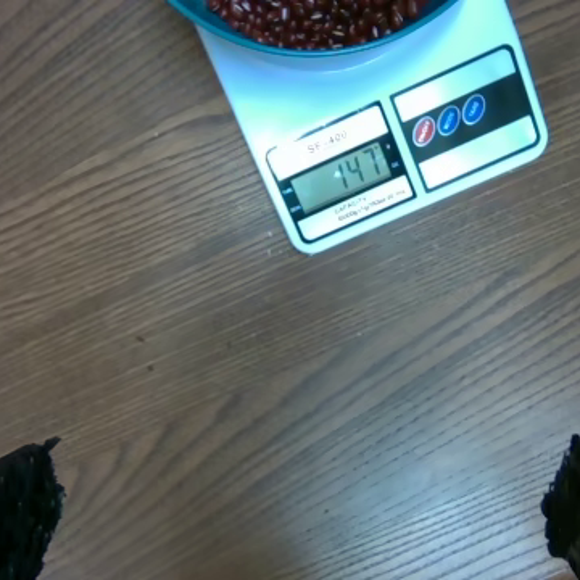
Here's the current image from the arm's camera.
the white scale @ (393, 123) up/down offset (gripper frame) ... Up by 30 mm
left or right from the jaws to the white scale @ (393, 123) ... Right
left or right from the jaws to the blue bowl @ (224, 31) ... Left
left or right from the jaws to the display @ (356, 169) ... Right
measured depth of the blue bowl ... 238 mm
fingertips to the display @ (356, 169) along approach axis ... 218 mm
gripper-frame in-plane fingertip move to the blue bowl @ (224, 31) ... Left by 41 mm and up by 74 mm
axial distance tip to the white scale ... 223 mm
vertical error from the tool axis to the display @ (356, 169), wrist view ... Up by 5 mm
